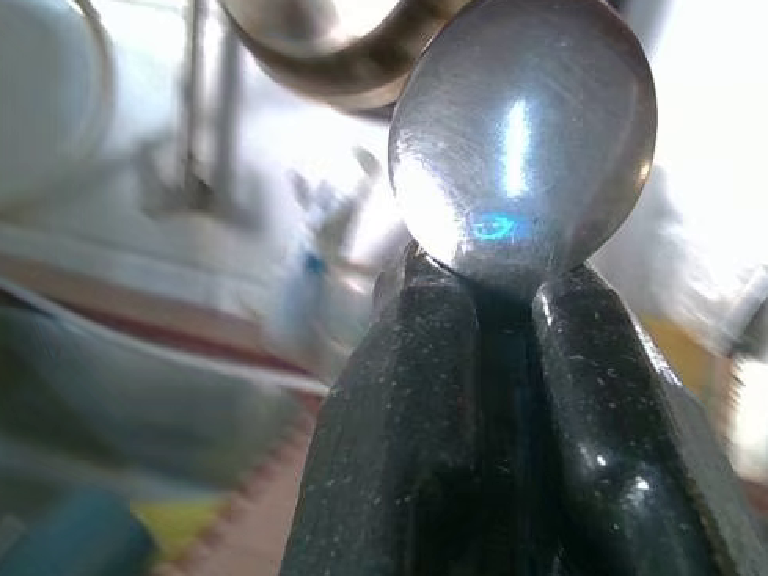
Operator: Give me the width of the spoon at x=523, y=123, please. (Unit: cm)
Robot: 4.0 centimeters
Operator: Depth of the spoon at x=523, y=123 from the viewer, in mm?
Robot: 84 millimeters
